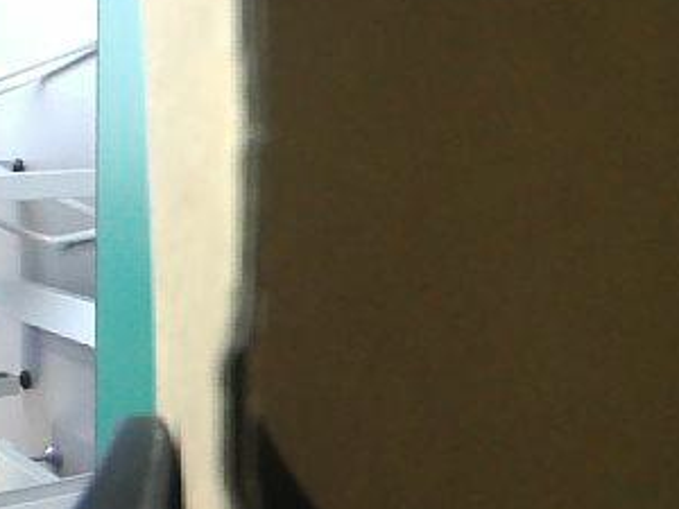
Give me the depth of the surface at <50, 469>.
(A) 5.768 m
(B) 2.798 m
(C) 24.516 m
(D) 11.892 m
B
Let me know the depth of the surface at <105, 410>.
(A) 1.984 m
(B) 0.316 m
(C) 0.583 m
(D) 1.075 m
C
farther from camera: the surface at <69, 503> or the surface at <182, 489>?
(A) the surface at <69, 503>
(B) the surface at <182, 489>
A
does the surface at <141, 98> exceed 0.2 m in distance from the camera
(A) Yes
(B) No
A
